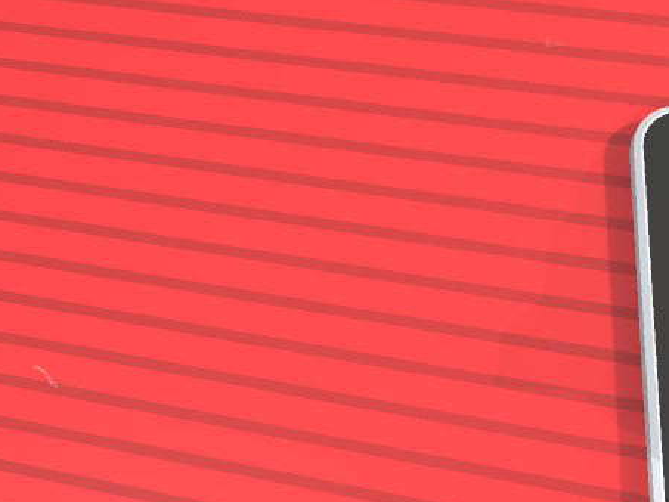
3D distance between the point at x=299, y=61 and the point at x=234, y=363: 8.0 cm
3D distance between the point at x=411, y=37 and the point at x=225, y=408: 10.5 cm
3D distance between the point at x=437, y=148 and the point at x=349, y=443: 7.6 cm
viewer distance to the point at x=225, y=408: 24.5 cm
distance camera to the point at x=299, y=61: 25.9 cm
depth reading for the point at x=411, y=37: 25.6 cm
